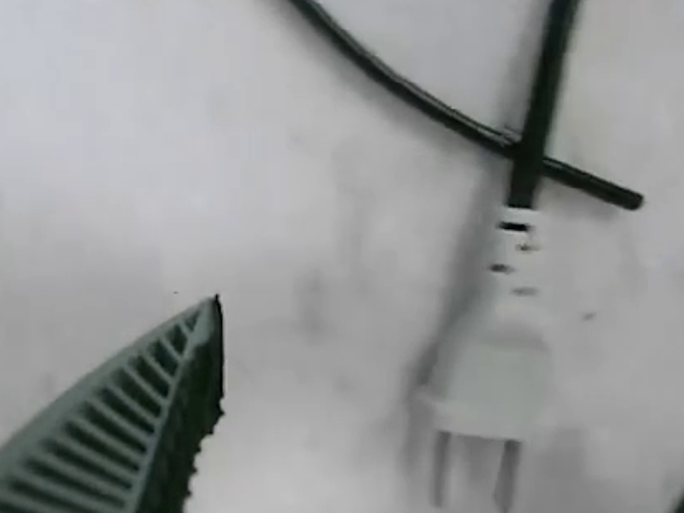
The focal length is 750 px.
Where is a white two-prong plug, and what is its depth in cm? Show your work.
Pixel: (491, 373)
Edges: (440, 341), (549, 378)
Size in the image = sqrt((549 - 440)**2 + (378 - 341)**2) = 115 px
True size ~ 2.1 cm
Distance = focal length * true size / size in the image = 750 * 2.1 / 115 = 13.7 cm
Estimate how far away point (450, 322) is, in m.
0.145
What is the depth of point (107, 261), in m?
0.138
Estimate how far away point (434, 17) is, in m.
0.143
